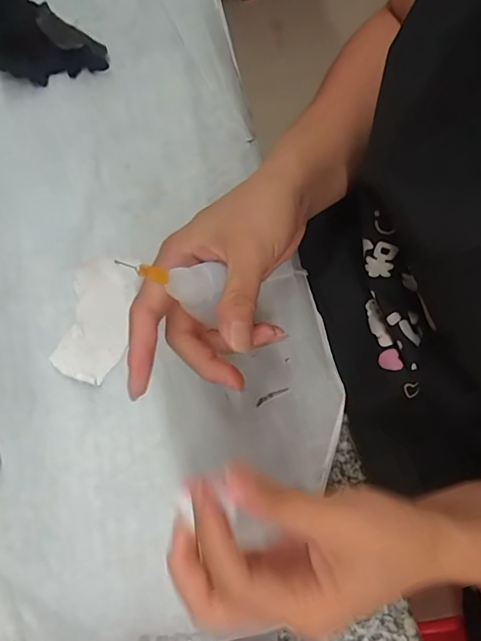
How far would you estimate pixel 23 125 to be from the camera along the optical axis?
0.341 meters

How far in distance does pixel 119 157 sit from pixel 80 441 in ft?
0.640

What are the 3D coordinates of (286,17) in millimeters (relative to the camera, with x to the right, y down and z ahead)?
(128, -837, 1358)

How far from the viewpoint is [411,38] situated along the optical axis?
244 mm

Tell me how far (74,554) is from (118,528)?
0.030 metres

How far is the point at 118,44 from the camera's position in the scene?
0.357 meters

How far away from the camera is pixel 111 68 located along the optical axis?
1.152ft

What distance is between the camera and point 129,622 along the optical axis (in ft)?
0.842

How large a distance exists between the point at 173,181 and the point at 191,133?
1.55 inches

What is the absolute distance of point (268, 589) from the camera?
0.543 ft

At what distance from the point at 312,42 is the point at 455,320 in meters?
1.442

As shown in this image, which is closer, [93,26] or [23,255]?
[23,255]

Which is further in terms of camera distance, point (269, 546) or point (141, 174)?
point (141, 174)

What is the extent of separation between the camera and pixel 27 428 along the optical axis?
28.9cm

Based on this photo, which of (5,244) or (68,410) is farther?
(5,244)

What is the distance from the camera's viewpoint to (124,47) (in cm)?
35.8

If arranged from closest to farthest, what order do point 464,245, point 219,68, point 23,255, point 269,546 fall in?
point 269,546 < point 464,245 < point 23,255 < point 219,68

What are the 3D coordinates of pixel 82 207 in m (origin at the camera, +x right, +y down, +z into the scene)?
(-0.110, -0.077, 0.327)

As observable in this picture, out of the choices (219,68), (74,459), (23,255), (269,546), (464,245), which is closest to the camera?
(269,546)

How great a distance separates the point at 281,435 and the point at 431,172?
0.169 metres

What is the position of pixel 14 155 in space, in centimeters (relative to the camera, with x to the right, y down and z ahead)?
(-15.9, -11.4, 33.4)

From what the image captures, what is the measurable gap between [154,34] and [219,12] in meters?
0.055

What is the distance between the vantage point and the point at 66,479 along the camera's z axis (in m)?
0.280
